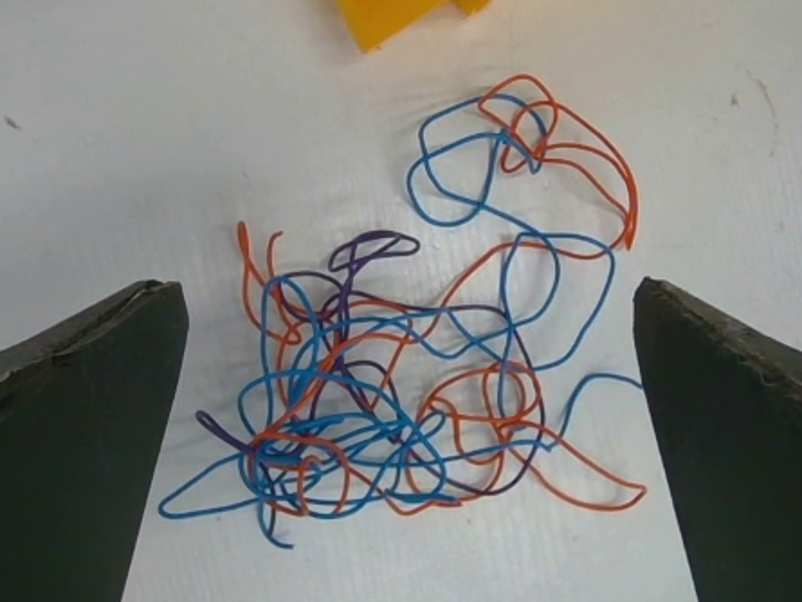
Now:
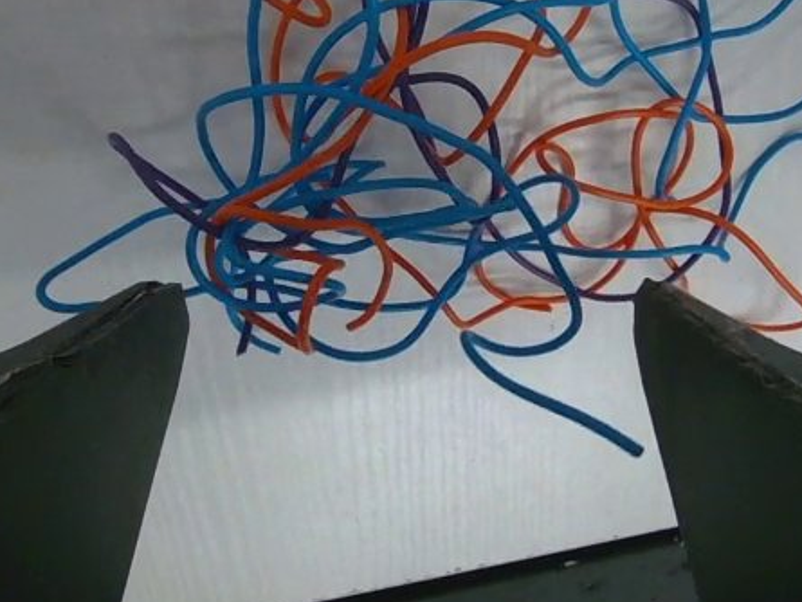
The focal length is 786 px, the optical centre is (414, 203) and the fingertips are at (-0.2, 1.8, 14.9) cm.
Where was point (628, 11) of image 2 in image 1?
[467, 319]
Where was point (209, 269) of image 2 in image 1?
[250, 477]
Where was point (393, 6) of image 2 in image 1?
[331, 329]
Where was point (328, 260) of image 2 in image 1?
[314, 468]
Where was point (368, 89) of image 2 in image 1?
[323, 373]
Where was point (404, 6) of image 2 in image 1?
[337, 328]
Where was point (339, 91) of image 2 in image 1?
[307, 373]
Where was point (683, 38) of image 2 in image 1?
[500, 329]
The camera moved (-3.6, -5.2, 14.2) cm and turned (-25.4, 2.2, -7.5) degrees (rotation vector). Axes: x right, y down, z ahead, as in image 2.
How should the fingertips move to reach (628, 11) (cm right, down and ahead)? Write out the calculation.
In image 1: (467, 319)
Lens distortion: small
With the camera's turn undone = (467, 319) rotated by (25.4, -2.2, 7.5) degrees = (445, -32)
Parallax in x = 445 - 628 = -183 px
Pixels from centre = 445 - 414 = 31 px
Depth = (focal length × move right - pixels from centre × move ahead) / parallax = (786 × (-3.6) - 31 × 14.2) / (-183) = (-2829.6 - 440.2) / (-183) = -3269.8 / (-183) = 17.9 cm
Right of the camera = (x - centre x) × depth / focal length = (628 - 414) × 17.9 / 786 = 4.9 cm
Down from the camera = (y - centre y) × depth / focal length = (11 - 203) × 17.9 / 786 = -4.4 cm
Offset = (right, down, depth) - fingertips = (4.9, -4.4, 17.9) - (-0.2, 1.8, 14.9) = (5.1, -6.2, 3.0) cm
Is that point where the fingertips would close? no
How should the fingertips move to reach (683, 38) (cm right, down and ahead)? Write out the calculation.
In image 1: (500, 329)
Lens distortion: small
With the camera's turn undone = (500, 329) rotated by (25.4, -2.2, 7.5) degrees = (477, -17)
Parallax in x = 477 - 683 = -206 px
Pixels from centre = 477 - 414 = 63 px
Depth = (focal length × move right - pixels from centre × move ahead) / parallax = (786 × (-3.6) - 63 × 14.2) / (-206) = (-2829.6 - 894.6) / (-206) = -3724.2 / (-206) = 18.1 cm
Right of the camera = (x - centre x) × depth / focal length = (683 - 414) × 18.1 / 786 = 6.2 cm
Down from the camera = (y - centre y) × depth / focal length = (38 - 203) × 18.1 / 786 = -3.8 cm
Offset = (right, down, depth) - fingertips = (6.2, -3.8, 18.1) - (-0.2, 1.8, 14.9) = (6.4, -5.6, 3.2) cm
Is that point where the fingertips would close? no
